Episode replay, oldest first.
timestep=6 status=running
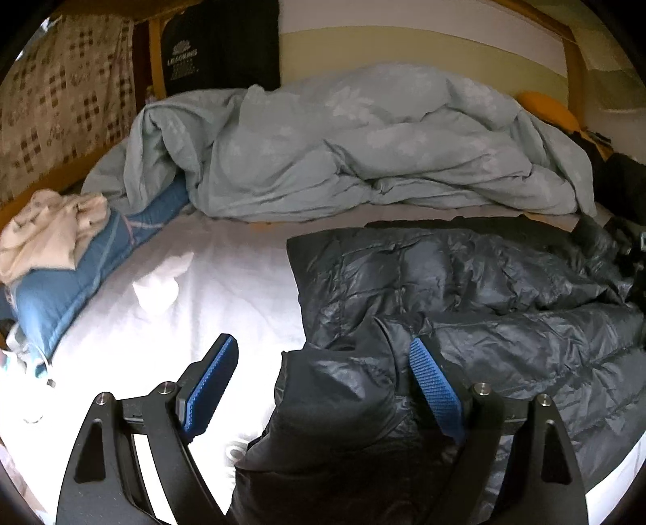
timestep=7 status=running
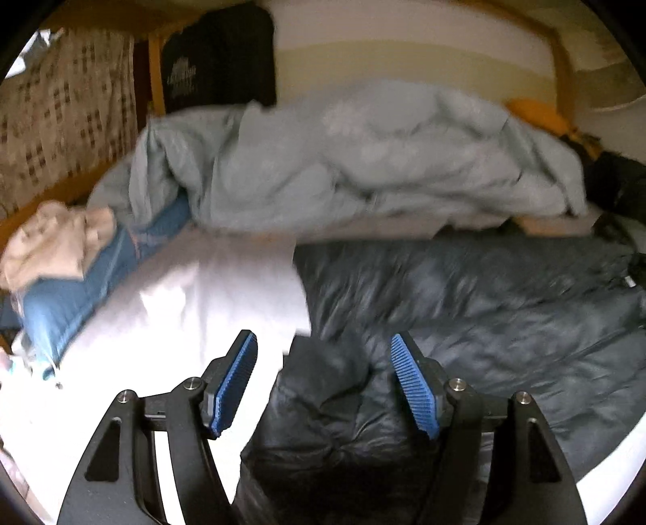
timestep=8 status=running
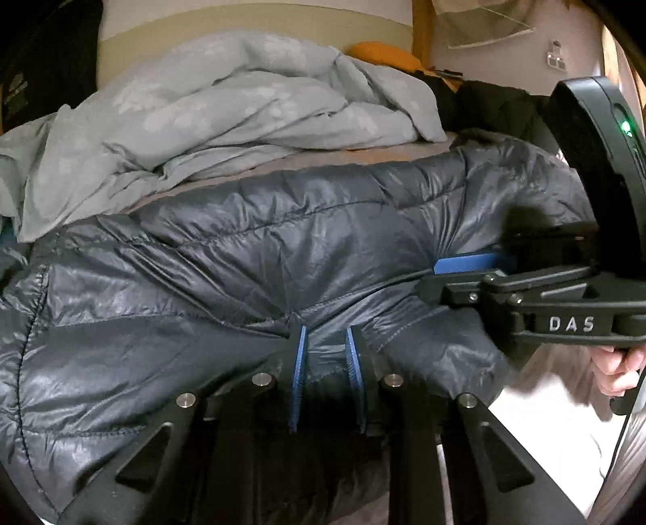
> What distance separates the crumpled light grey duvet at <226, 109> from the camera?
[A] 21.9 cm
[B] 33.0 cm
[B]
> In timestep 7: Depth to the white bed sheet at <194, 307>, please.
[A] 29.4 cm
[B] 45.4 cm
[A]
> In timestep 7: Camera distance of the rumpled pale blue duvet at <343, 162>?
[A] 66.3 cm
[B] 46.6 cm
[B]
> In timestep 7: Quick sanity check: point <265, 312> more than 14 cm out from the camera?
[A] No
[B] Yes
[B]
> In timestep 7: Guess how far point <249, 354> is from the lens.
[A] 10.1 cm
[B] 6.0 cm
[A]
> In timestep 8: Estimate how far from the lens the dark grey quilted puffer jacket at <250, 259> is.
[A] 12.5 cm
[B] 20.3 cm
[A]
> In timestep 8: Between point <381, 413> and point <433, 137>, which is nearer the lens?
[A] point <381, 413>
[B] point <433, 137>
[A]
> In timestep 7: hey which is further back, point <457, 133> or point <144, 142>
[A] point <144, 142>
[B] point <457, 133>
[B]
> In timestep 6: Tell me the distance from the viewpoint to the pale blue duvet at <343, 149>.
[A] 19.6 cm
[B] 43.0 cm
[B]
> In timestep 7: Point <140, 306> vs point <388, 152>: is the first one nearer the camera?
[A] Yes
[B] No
[A]
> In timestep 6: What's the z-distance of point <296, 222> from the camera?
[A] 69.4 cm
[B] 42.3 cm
[B]
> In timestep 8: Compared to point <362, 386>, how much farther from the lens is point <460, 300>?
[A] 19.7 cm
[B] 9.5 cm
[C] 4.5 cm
[C]
